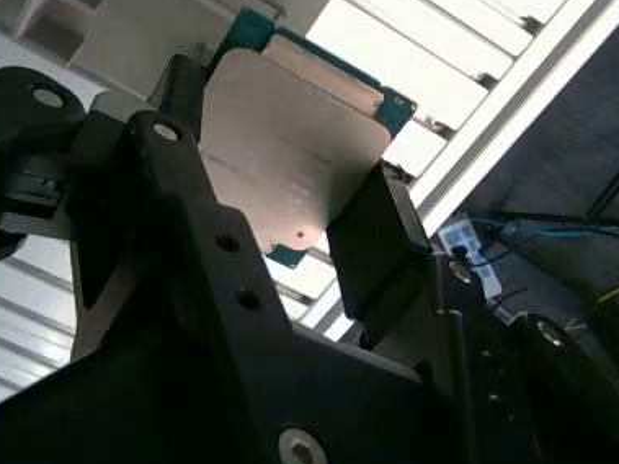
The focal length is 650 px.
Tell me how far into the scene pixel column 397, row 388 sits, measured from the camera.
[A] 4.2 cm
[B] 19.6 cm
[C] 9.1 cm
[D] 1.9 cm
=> [C]
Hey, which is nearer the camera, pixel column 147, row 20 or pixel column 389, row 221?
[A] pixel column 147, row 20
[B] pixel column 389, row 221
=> [B]
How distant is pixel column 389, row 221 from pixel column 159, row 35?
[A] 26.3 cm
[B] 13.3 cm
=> [A]
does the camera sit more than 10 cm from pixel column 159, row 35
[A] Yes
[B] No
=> [A]
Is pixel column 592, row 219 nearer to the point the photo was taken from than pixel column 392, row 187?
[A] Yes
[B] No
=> [B]
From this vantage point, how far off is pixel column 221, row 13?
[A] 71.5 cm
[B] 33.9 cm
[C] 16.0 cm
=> [B]
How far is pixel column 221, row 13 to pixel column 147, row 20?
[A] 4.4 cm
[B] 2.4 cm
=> [A]
